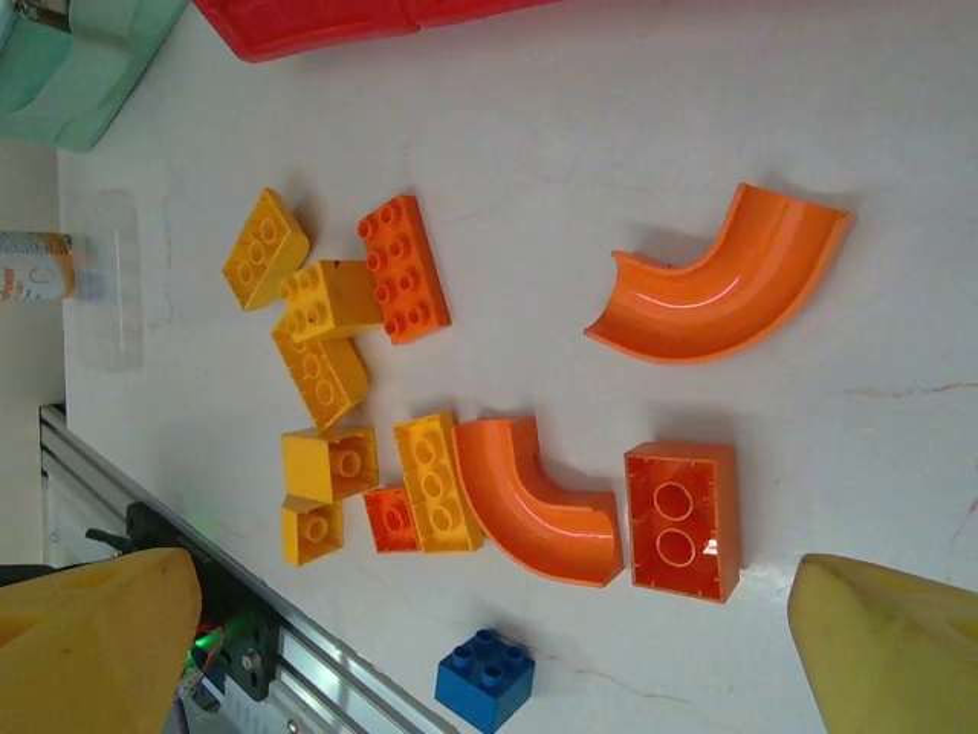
**A tight bounding box around the curved orange brick at column 700, row 312 must grow to also include the blue block at column 483, row 684. Which side edge has to be pushed outward, the right or left one?**
Left

**Suppose the blue block at column 483, row 684 leans over sideways onto the curved orange brick at column 700, row 312. Which side of the blue block at column 483, row 684 should be propped, right or left, camera's view?**
Right

